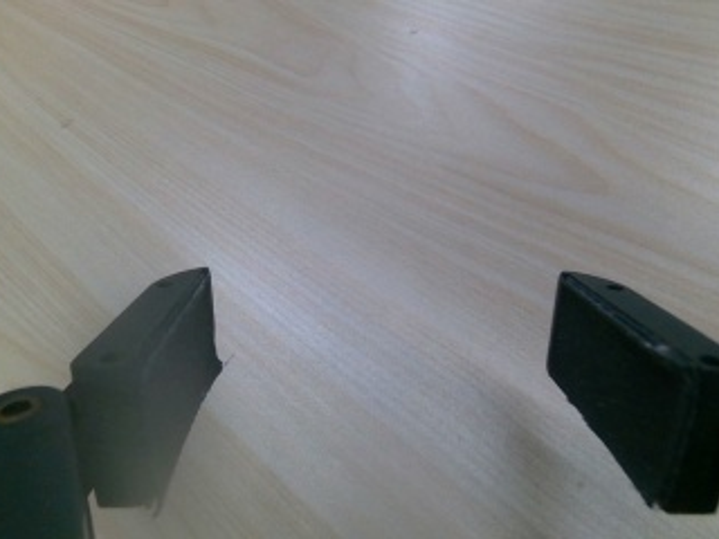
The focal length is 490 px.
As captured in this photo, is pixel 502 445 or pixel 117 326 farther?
pixel 502 445

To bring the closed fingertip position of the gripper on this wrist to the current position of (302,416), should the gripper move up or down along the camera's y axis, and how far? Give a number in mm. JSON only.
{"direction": "down", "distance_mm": 34}

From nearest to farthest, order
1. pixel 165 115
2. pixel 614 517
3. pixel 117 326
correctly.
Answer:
1. pixel 117 326
2. pixel 614 517
3. pixel 165 115

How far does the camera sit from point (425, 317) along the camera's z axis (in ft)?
0.480

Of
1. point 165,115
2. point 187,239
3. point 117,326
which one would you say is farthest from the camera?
point 165,115

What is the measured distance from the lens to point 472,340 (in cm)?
14.1

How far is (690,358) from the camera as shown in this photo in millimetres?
66

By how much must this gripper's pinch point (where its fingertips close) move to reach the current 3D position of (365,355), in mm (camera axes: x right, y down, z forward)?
(-2, 19, 30)

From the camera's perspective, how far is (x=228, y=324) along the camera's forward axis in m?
0.152

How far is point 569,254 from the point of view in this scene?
0.498 ft

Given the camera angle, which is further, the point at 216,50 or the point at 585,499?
the point at 216,50

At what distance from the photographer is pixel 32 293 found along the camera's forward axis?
0.548ft

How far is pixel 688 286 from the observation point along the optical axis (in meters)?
0.142

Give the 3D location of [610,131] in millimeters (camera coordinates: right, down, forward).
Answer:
(88, -49, 176)

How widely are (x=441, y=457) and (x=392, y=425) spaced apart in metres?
0.015

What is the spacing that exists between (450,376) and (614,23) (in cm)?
17.0

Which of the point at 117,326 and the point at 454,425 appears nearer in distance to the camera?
the point at 117,326

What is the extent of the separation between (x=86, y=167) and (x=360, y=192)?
118 mm

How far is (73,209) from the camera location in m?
0.186

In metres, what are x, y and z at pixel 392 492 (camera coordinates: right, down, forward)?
(0.008, 0.056, 0.122)

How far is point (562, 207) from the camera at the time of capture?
0.161 metres

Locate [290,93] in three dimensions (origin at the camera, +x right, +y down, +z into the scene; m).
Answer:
(-0.029, -0.075, 0.207)

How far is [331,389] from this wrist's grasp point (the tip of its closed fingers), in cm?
3.9

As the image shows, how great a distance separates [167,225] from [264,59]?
0.315 ft

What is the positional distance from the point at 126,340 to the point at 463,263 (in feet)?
0.352

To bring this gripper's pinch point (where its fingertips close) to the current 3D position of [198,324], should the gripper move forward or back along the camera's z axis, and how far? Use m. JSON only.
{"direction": "back", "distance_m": 0.021}
